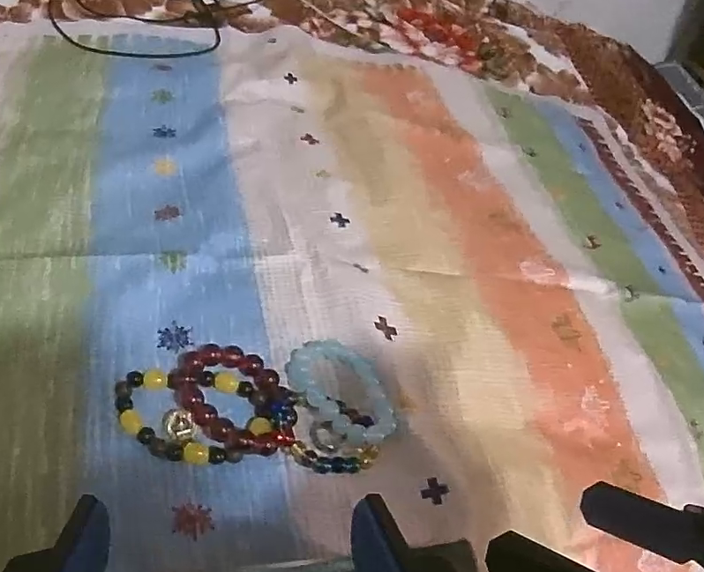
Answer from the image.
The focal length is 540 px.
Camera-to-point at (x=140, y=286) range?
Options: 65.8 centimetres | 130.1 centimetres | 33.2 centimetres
33.2 centimetres

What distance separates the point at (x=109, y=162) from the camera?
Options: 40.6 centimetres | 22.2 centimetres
40.6 centimetres

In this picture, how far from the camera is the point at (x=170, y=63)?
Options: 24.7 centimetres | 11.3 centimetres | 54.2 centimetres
54.2 centimetres

